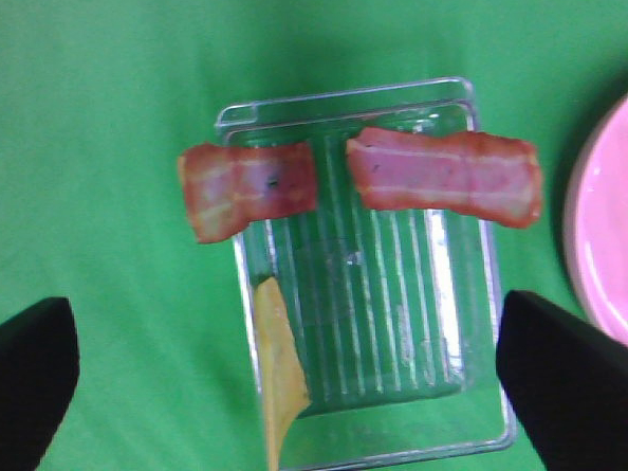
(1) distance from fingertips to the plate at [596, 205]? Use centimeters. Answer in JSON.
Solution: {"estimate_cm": 27.5}
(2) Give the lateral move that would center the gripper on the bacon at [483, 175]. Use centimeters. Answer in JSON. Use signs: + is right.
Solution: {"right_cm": 9.7}
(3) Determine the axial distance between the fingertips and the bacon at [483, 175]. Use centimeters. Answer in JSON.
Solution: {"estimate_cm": 13.7}
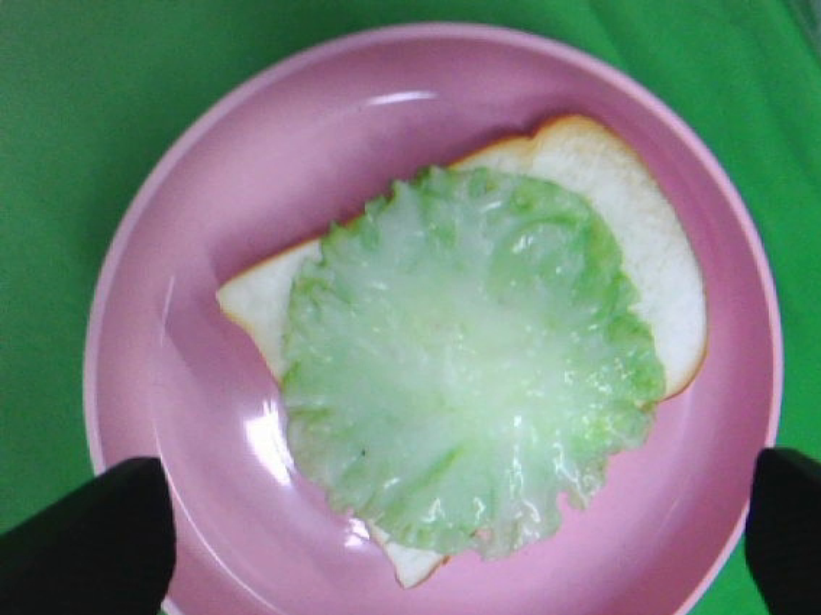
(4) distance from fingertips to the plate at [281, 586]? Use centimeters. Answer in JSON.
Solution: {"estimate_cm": 13.3}
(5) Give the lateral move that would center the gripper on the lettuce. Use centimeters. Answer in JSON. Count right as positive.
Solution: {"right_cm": 0.6}
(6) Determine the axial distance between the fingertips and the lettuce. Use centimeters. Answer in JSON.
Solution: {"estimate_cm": 9.1}
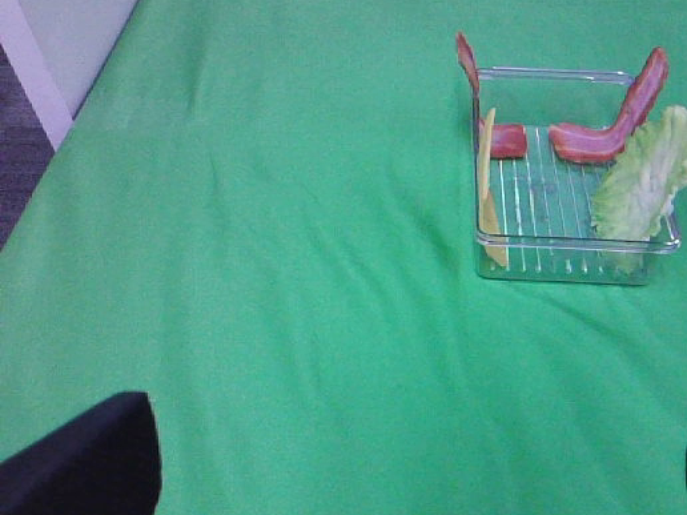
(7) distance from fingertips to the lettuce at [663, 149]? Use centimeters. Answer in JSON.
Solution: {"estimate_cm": 38.6}
